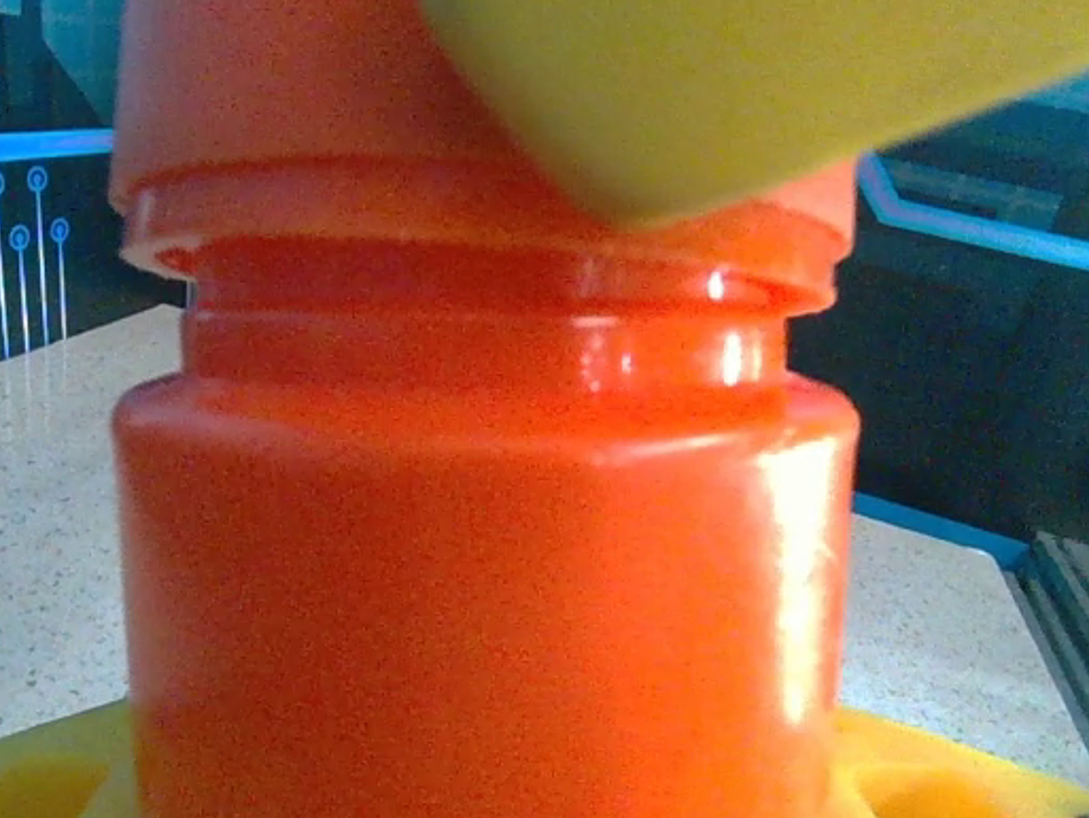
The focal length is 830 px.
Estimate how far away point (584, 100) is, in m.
0.035
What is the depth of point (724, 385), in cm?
5.1
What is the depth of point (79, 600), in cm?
38.3
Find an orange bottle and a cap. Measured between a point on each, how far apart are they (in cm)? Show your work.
Orange bottle: pixel (478, 612), depth ≈ 4.6 cm
Cap: pixel (279, 62), depth ≈ 4.5 cm
Gap across the image ≈ 3.2 cm
Depth gap = 4.6 − 4.5 = 0.1 cm
Straight-line distance = √(gap across the image² + depth gap²) = √(3.2² + 0.1²) = 3.2 cm
